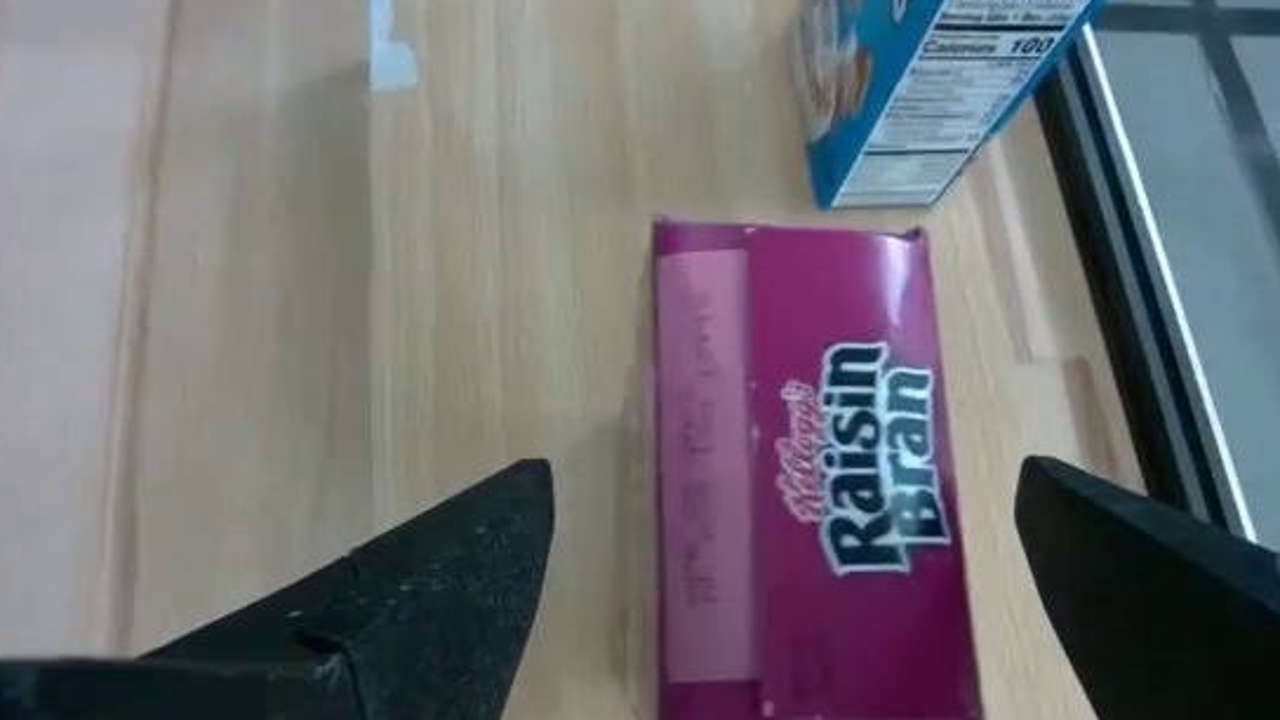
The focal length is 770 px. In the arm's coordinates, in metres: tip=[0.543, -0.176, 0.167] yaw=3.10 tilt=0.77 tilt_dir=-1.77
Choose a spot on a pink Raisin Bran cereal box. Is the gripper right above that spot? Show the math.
Pink Raisin Bran cereal box: at (794, 492)
Going straight down, the gripper lands at: (807, 499)
Gap right in the image ≈ -0.005 m
Gap up in the image ≈ -0.002 m
Image right, in the arm's axes = (cos(yaw), sin(yaw)) = (cos(3.10), sin(3.10)) = (-0.999, 0.042)
Image up, in the arm's axes = (-sin(yaw), cos(yaw)) = (-0.042, -0.999)
Move = gap right * image right + gap up * image up = -0.005 * (-0.999, 0.042) + (-0.002) * (-0.042, -0.999) = (0.005, 0.002) m
Target = tip + move = (0.543, -0.176) + (0.005, 0.002) = (0.548, -0.174) m
Distance to move = sqrt(0.005^2 + 0.002^2) = 0.005 m
Lined up (within 0.02 m)? 0.005 < 0.02, so yes
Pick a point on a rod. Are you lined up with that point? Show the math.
Rod: at (1161, 304)
Going straight down, the gripper lands at: (807, 499)
Gap right in the image ≈ 0.180 m
Gap up in the image ≈ 0.115 m
Image right, in the arm's axes = (cos(yaw), sin(yaw)) = (cos(3.10), sin(3.10)) = (-0.999, 0.042)
Image up, in the arm's axes = (-sin(yaw), cos(yaw)) = (-0.042, -0.999)
Move = gap right * image right + gap up * image up = 0.180 * (-0.999, 0.042) + 0.115 * (-0.042, -0.999) = (-0.185, -0.107) m
Target = tip + move = (0.543, -0.176) + (-0.185, -0.107) = (0.358, -0.283) m
Distance to move = sqrt((-0.185)^2 + (-0.107)^2) = 0.214 m
Lined up (within 0.02 m)? 0.214 >= 0.02, so no
